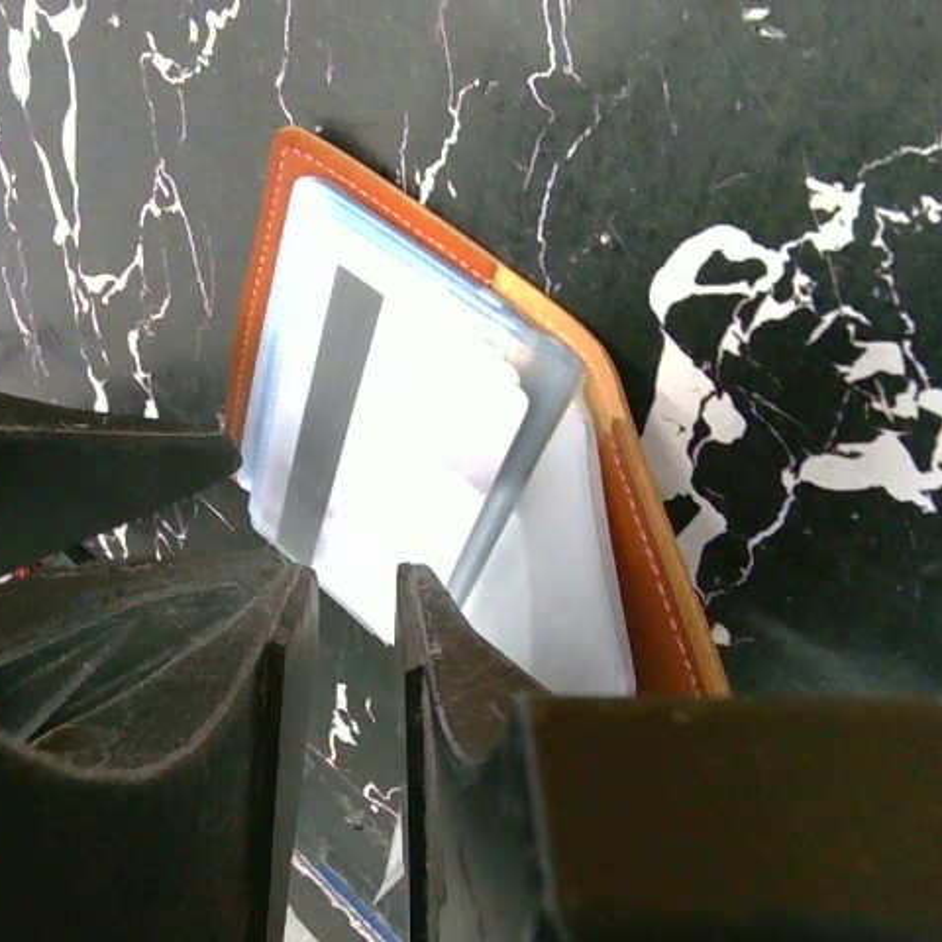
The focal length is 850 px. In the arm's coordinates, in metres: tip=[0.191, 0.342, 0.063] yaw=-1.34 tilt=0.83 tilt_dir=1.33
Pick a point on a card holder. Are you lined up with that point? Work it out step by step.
Card holder: at (674, 656)
Where the gripper would land if lowered vertically: (485, 498)
Error right in the picture ≈ 0.046 m
Error up in the picture ≈ -0.011 m
Picture right, in the arm's axes = (cos(yaw), sin(yaw)) = (cos(-1.34), sin(-1.34)) = (0.229, -0.973)
Picture up, in the arm's axes = (-sin(yaw), cos(yaw)) = (0.973, 0.229)
Move = error right × picture right + error up × picture up = 0.046 × (0.229, -0.973) + (-0.011) × (0.973, 0.229) = (0.000, -0.047) m
Target = tip + move = (0.191, 0.342) + (0.000, -0.047) = (0.191, 0.295) m
Length of the move = √(0.000² + (-0.047)²) = 0.047 m
Lined up (within 0.02 m)? 0.047 ≥ 0.02, so no
